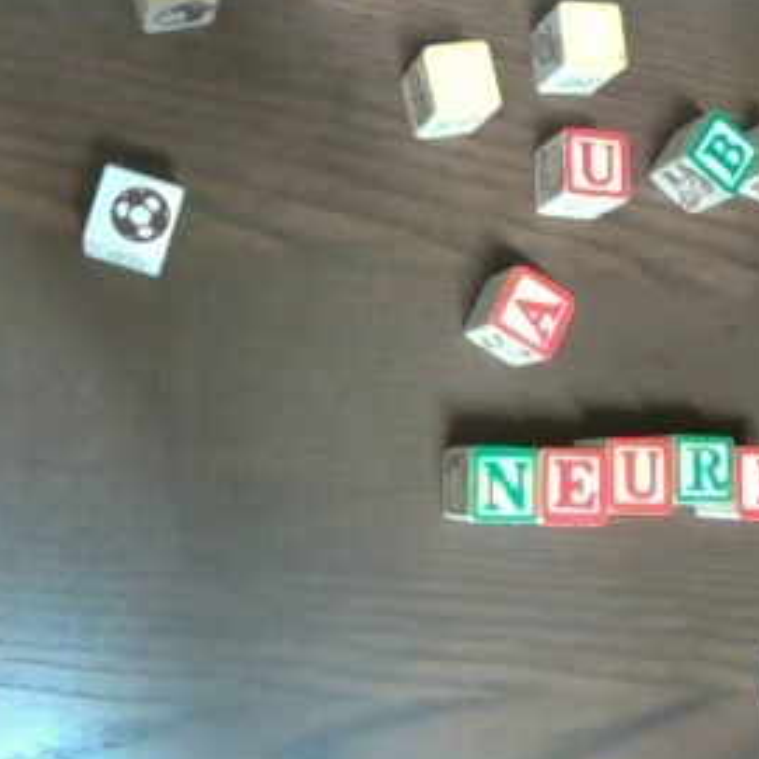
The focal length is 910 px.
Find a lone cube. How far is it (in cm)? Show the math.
Pixel: (133, 222)
Edges: (118, 264), (144, 176)
Size in pixels = sqrt((144 - 118)**2 + (264 - 176)**2) = 92 px
True size ~ 3.4 cm
Distance = focal length * true size / size in pixels = 910 * 3.4 / 92 = 33.6 cm
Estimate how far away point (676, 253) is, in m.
0.426
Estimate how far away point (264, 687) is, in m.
0.353
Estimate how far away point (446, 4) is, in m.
0.415
